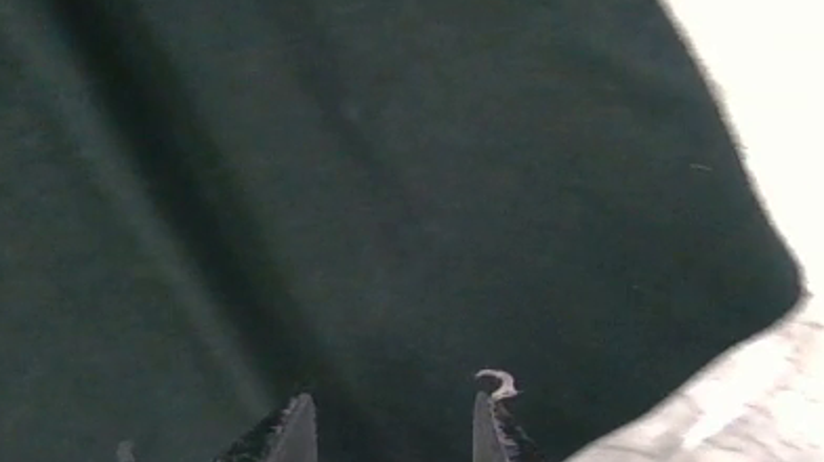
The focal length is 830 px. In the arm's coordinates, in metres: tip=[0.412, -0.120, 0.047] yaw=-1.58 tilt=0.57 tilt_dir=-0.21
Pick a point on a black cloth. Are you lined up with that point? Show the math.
Black cloth: at (148, 124)
Spot straight below the gripper: (380, 360)
Gap right in the image ~ -0.043 m
Gap up in the image ~ 0.050 m
Image right, in the arm's axes = (cos(yaw), sin(yaw)) = (cos(-1.58), sin(-1.58)) = (-0.009, -1.000)
Image up, in the arm's axes = (-sin(yaw), cos(yaw)) = (1.000, -0.009)
Move = gap right * image right + gap up * image up = -0.043 * (-0.009, -1.000) + 0.050 * (1.000, -0.009) = (0.050, 0.043) m
New position = tip + move = (0.412, -0.120) + (0.050, 0.043) = (0.462, -0.077) m
Distance to move = sqrt(0.050**2 + 0.043**2) = 0.066 m
Lined up (within 0.02 m)? 0.066 >= 0.02, so no
